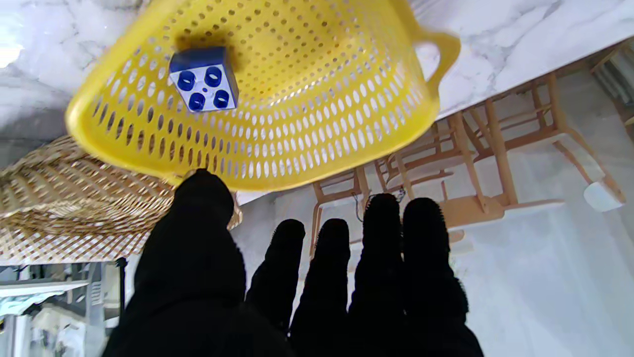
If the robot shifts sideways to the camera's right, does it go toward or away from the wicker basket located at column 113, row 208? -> away from
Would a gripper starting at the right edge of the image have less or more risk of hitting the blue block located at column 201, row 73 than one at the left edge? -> less
